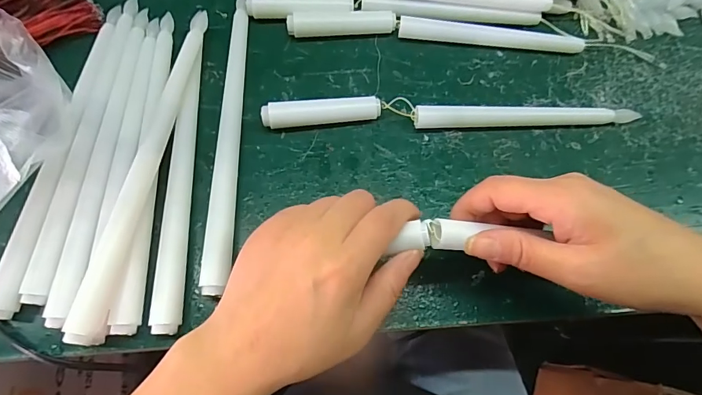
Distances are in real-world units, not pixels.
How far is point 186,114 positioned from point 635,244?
291 mm

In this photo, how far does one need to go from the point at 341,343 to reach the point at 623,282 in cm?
13.6

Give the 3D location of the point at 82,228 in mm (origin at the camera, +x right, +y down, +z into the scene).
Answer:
(-183, 21, 277)

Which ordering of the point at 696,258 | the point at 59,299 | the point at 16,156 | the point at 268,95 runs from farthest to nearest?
the point at 268,95, the point at 59,299, the point at 16,156, the point at 696,258

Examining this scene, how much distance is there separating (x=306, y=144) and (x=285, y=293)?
5.60 inches

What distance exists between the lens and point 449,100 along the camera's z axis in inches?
12.86

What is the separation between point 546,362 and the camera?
0.991m

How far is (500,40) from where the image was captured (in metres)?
0.339

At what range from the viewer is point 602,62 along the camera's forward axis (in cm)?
33.8

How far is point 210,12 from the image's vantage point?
34.5 cm

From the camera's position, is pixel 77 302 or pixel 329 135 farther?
pixel 329 135

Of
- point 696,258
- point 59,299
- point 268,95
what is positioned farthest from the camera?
point 268,95

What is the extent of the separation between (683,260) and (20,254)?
37.7 cm

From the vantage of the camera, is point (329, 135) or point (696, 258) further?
point (329, 135)

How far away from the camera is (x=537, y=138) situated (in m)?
0.316

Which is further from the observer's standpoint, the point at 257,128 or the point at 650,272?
the point at 257,128

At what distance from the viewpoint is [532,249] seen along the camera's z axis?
21.2 cm

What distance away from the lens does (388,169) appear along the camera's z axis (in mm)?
308

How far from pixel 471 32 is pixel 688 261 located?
231mm

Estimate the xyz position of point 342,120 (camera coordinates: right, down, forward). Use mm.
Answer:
(-7, -58, 309)

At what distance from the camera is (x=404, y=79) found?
1.088ft

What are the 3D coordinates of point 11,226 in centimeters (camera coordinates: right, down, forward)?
(-23.0, 2.0, 27.6)

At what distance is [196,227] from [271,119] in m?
0.094
